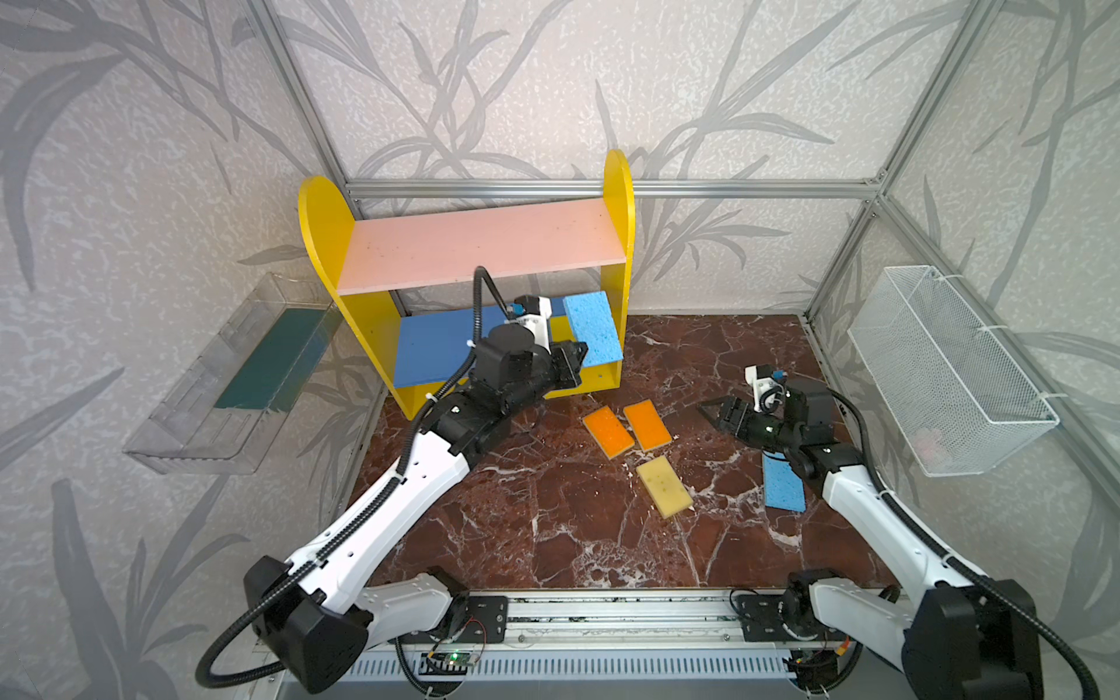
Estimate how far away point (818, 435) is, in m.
0.646
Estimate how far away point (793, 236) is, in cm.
109.6
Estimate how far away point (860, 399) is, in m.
1.083
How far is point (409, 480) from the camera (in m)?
0.454
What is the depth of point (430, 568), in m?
0.674
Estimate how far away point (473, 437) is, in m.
0.487
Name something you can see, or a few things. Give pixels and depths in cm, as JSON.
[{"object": "pale yellow sponge", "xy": [659, 481], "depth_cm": 90.2}, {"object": "white wire mesh basket", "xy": [942, 415], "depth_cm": 79.5}]
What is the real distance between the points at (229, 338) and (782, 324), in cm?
124.2
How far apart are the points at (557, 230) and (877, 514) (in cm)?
66.2
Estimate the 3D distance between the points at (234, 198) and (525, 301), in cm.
51.5
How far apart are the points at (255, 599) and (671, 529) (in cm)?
67.1
